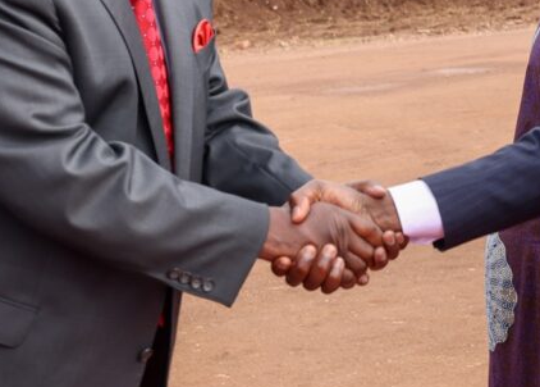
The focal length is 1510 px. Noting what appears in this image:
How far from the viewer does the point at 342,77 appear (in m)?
19.2

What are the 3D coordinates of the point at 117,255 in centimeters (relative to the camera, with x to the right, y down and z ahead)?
(-31, 13, 314)

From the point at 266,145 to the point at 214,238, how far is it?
775 millimetres

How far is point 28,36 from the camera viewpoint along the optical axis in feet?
9.88

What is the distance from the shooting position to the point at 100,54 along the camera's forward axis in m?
3.14

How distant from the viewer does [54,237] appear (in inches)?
122

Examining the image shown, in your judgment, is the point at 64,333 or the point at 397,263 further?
the point at 397,263

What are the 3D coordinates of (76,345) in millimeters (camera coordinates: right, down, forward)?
(-394, 308, 3158)

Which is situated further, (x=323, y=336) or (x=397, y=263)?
(x=397, y=263)

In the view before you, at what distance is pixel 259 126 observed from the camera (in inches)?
163

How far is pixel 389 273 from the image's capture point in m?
8.62

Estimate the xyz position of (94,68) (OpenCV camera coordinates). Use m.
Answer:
(-0.36, -0.26, 3.14)

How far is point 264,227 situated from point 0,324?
2.16 ft

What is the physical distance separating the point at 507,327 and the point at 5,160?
1735mm

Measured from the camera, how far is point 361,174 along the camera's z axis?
1172 cm

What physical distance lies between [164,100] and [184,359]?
3924mm

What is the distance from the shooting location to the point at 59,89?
3.07 m

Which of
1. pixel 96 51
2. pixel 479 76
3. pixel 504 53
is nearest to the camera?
pixel 96 51

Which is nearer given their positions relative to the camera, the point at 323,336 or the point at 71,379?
the point at 71,379

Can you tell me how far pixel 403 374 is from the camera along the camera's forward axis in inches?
261

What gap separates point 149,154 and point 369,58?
18.9 metres

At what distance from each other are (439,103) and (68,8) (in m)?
13.2

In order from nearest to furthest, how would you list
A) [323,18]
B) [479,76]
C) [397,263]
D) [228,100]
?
[228,100]
[397,263]
[479,76]
[323,18]
